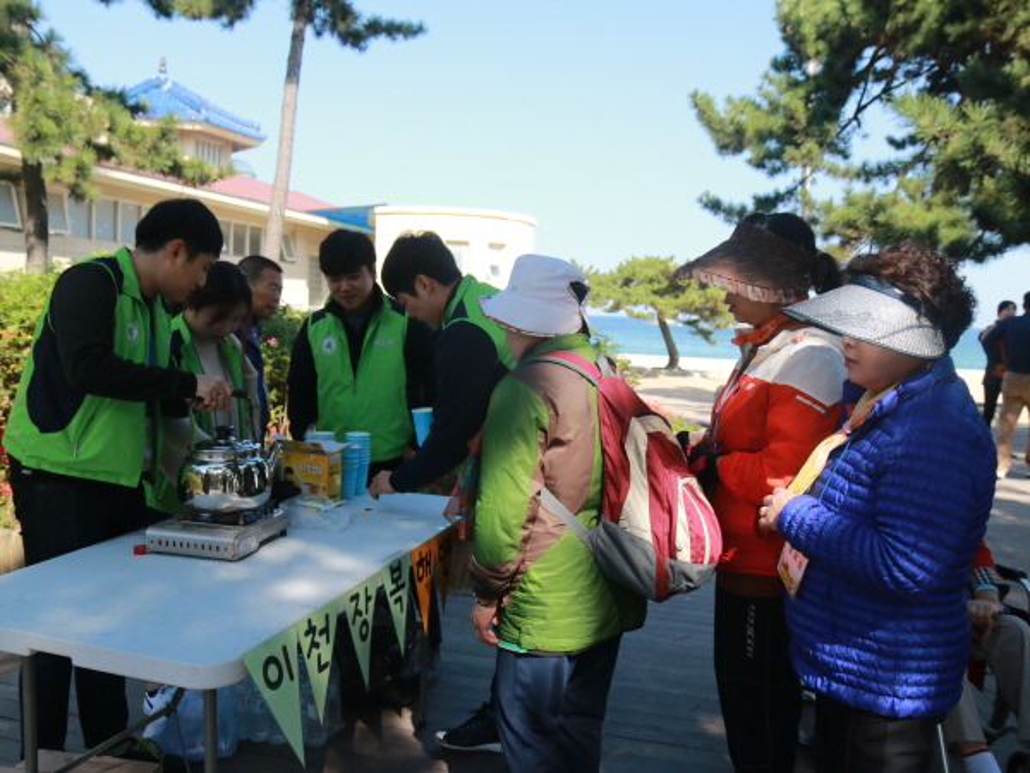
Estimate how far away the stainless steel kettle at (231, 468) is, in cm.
238.5
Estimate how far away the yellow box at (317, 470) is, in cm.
303.1
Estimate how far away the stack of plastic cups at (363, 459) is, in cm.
327.9
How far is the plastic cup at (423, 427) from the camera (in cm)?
311.9
